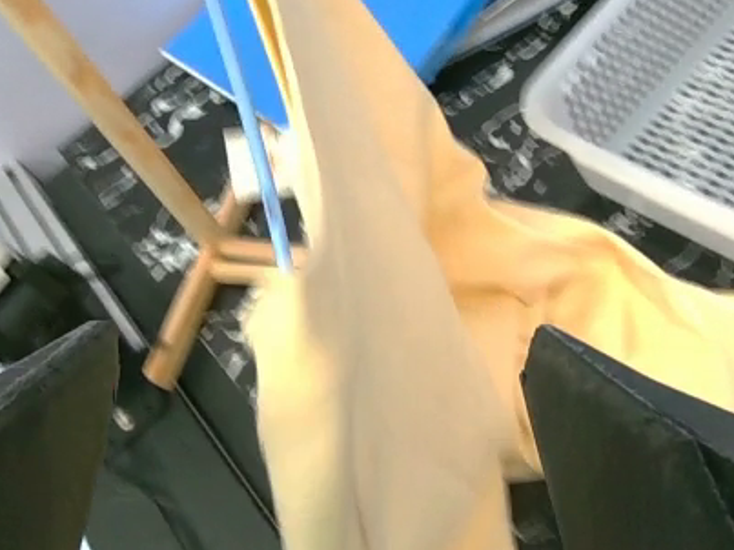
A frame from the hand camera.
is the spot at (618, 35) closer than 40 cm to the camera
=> no
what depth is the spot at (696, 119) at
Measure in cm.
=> 58.0 cm
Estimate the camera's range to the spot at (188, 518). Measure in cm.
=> 53.3 cm
